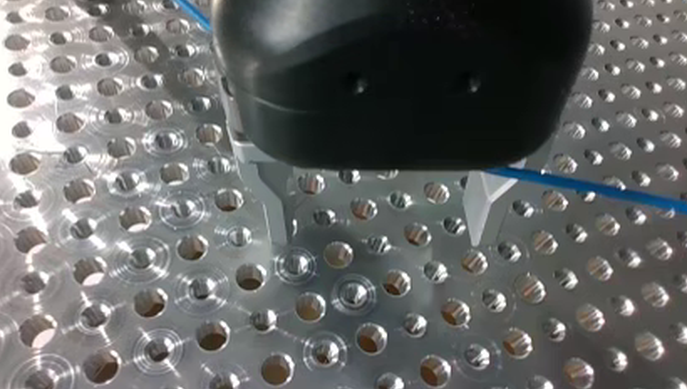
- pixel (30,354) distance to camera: 13.2cm.
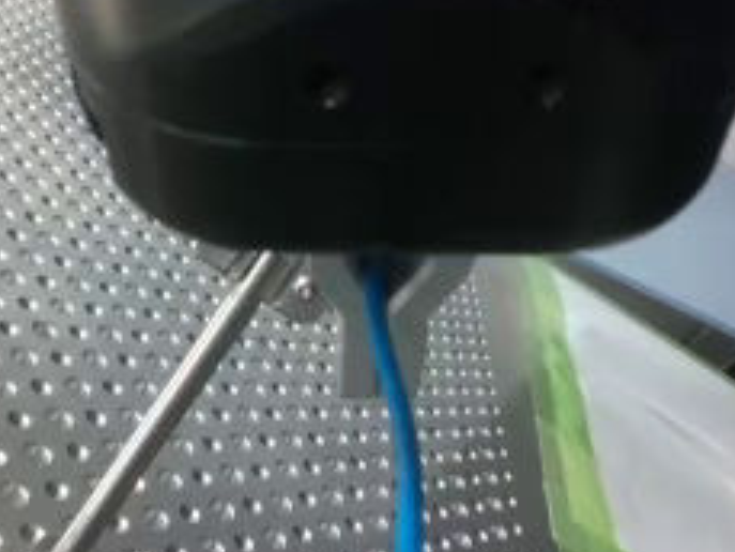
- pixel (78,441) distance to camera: 29.7cm.
